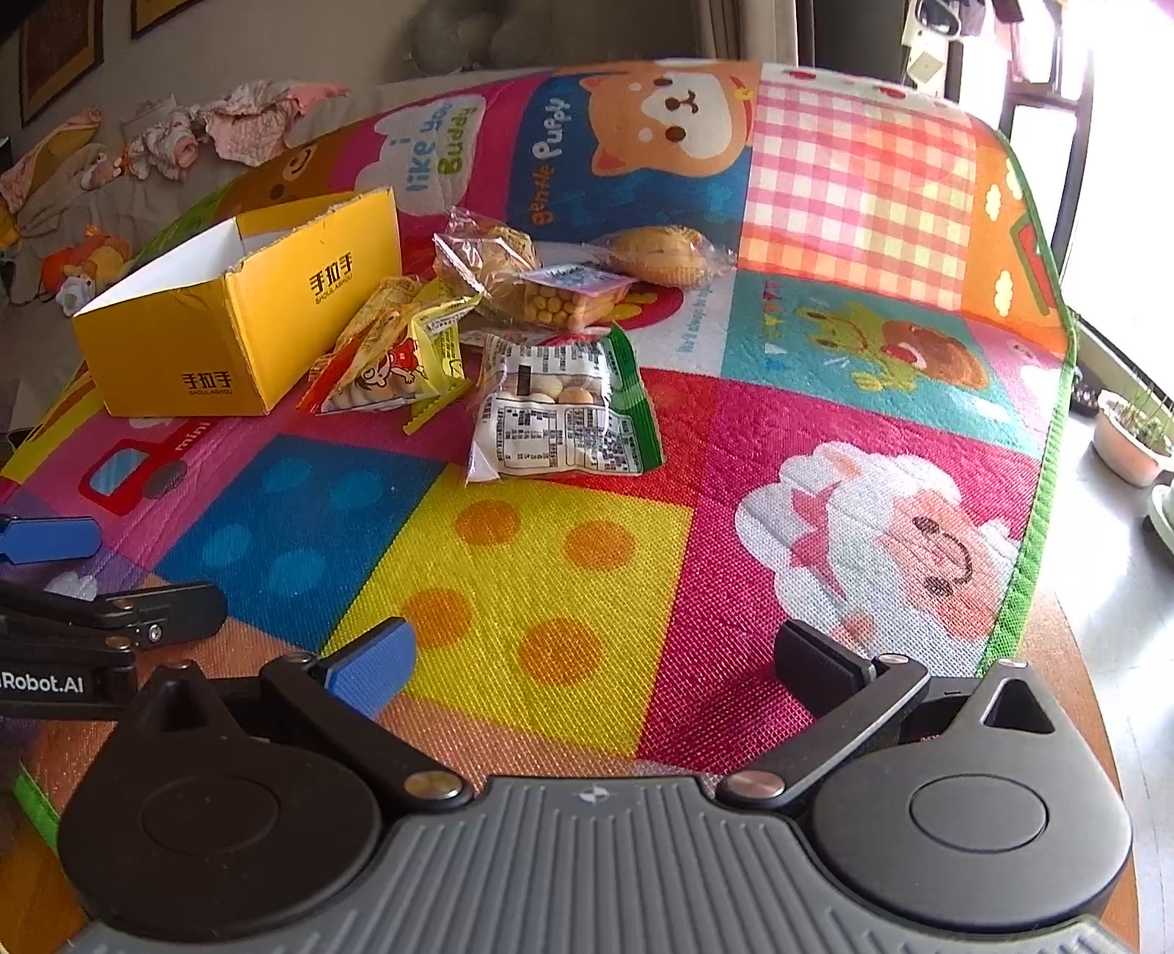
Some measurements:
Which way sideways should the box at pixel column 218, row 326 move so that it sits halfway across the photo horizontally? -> right
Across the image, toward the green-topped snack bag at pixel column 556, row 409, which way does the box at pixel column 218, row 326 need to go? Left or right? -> right
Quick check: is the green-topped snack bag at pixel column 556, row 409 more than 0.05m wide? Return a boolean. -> True
